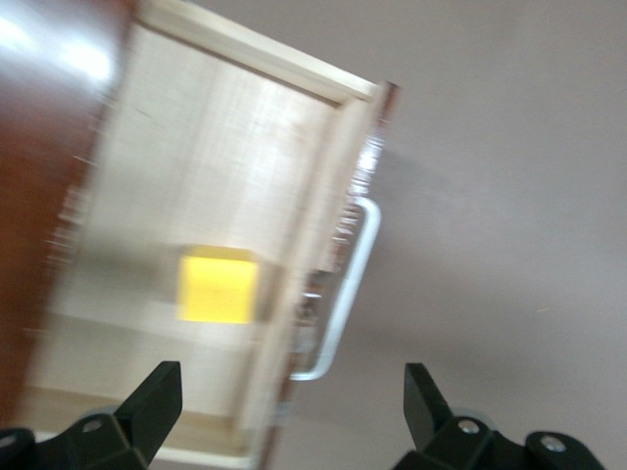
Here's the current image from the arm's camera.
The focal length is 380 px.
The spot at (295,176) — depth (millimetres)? 318 millimetres
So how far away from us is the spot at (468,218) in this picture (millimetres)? 474 millimetres
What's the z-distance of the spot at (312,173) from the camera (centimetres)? 31.9 centimetres
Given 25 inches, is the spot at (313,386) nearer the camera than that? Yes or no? yes
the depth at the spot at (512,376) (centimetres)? 51.8 centimetres
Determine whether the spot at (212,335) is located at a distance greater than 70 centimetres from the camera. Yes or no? no
